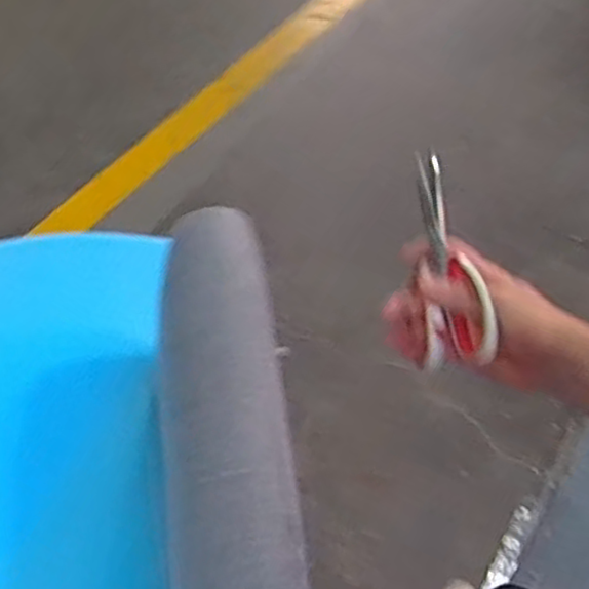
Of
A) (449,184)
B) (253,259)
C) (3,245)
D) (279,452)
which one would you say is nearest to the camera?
(279,452)

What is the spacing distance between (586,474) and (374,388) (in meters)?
0.47

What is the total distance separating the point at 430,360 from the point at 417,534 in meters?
0.92

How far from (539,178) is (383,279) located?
0.57 meters

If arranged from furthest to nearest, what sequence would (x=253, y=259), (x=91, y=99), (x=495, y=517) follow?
1. (x=91, y=99)
2. (x=495, y=517)
3. (x=253, y=259)

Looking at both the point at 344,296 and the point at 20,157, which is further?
the point at 20,157

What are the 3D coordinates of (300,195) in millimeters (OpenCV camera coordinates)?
(14, -251, 1864)

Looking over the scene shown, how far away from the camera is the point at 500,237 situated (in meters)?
1.92

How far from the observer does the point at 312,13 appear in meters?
2.20

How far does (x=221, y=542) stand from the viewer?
0.47 metres

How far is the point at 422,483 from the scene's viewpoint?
1.52 m

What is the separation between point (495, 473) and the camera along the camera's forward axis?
1.54 meters

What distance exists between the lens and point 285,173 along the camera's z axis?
1.84 m

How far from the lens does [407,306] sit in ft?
2.12

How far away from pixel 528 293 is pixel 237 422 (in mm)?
257

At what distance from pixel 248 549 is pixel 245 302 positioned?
0.20 metres

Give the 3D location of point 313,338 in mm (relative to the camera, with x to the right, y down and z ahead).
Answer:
(43, 100, 1669)

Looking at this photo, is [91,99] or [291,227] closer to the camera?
[291,227]

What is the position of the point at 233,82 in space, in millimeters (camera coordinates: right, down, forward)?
(-176, -609, 2124)

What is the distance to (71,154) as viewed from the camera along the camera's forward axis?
80.53 inches

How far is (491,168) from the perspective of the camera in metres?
1.97

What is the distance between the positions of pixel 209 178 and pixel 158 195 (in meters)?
0.13

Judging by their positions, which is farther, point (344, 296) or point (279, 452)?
point (344, 296)
